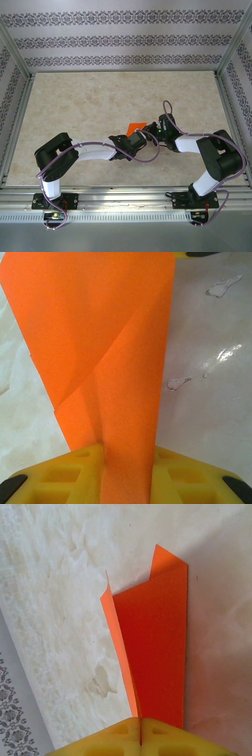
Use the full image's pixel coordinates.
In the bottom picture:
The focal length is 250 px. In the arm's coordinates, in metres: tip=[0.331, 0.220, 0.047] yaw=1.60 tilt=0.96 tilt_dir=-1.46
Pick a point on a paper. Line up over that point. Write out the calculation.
Paper: at (154, 646)
Spot straight below the gripper: (206, 691)
Error right in the picture ~ -0.029 m
Error up in the picture ~ 0.012 m
Picture right, in the arm's axes = (cos(yaw), sin(yaw)) = (cos(1.60), sin(1.60)) = (-0.029, 1.000)
Picture up, in the arm's axes = (-sin(yaw), cos(yaw)) = (-1.000, -0.029)
Move = error right * picture right + error up * picture up = -0.029 * (-0.029, 1.000) + 0.012 * (-1.000, -0.029) = (-0.011, -0.029) m
Target = tip + move = (0.331, 0.220) + (-0.011, -0.029) = (0.320, 0.191) m
Length of the move = sqrt((-0.011)**2 + (-0.029)**2) = 0.031 m
Lined up before the move (within 0.02 m)? 0.031 >= 0.02, so no
